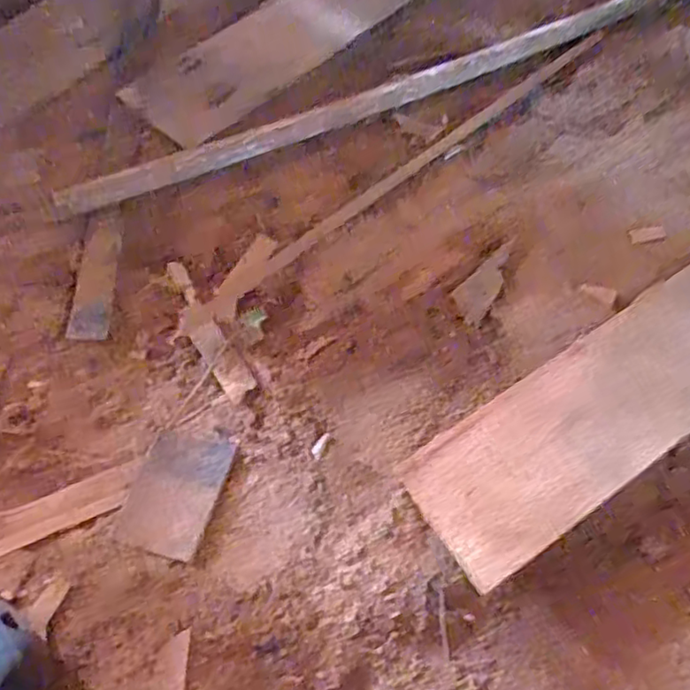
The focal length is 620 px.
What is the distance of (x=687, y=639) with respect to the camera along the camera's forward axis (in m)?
0.494

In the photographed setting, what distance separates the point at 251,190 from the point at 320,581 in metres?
0.390

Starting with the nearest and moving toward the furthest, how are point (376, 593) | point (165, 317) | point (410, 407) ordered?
1. point (376, 593)
2. point (410, 407)
3. point (165, 317)

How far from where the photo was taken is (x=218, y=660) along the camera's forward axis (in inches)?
18.25

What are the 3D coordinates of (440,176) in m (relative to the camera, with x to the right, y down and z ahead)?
(0.103, -0.181, 0.669)

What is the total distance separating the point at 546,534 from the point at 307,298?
0.295 m

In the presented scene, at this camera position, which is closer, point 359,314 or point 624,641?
point 624,641

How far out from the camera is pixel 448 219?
643 mm

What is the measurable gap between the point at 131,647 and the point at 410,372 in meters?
0.314

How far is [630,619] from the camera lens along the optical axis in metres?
0.501

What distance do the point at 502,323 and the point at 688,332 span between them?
16.5 centimetres

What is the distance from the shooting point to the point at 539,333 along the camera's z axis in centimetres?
57.5

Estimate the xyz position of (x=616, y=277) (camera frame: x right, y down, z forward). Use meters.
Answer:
(0.266, -0.066, 0.612)

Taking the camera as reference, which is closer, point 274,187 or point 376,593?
point 376,593

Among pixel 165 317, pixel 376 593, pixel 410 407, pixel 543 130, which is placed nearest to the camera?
pixel 376 593

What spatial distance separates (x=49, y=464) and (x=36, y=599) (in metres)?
0.115

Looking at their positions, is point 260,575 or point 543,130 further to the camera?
point 543,130

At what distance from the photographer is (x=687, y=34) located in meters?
0.825

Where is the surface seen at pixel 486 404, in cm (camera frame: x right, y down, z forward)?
(12.1, 5.1, 53.6)

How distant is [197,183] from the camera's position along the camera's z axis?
64.2 centimetres

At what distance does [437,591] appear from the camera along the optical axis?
1.623ft

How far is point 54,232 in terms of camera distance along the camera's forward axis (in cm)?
61.3

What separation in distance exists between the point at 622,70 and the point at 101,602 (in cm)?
80.7
